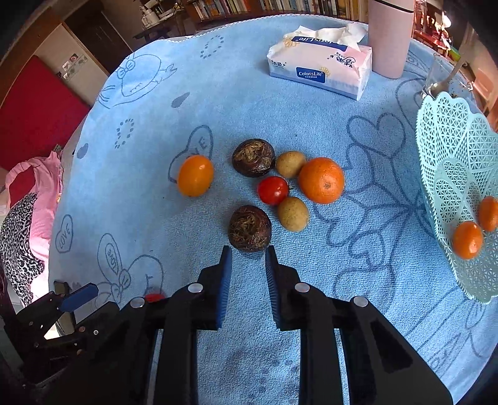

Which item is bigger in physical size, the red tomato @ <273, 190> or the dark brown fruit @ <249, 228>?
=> The dark brown fruit
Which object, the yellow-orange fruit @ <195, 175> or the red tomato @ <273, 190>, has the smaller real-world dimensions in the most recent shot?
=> The red tomato
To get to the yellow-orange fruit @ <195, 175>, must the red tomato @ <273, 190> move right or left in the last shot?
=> Left
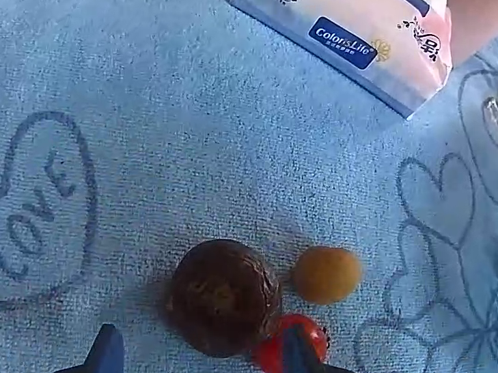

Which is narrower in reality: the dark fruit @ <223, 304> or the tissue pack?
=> The dark fruit
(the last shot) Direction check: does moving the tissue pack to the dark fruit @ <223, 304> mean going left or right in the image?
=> Left
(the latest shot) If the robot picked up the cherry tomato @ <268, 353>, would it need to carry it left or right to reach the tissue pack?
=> Right
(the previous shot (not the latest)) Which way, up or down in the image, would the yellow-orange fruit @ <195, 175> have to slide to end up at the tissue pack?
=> Up
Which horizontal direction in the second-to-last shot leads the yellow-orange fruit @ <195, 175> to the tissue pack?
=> Right
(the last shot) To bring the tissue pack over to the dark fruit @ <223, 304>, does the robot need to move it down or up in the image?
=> Down
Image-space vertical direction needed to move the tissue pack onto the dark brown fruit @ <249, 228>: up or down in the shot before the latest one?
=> Down
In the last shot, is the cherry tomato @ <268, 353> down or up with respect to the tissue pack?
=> Down
